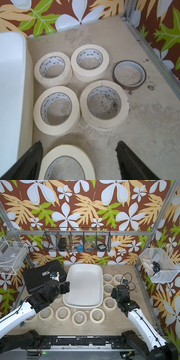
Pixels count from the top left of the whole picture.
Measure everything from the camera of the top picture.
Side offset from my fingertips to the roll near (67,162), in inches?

1.0 inches to the left

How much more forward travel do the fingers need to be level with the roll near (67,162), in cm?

Around 7.6 centimeters

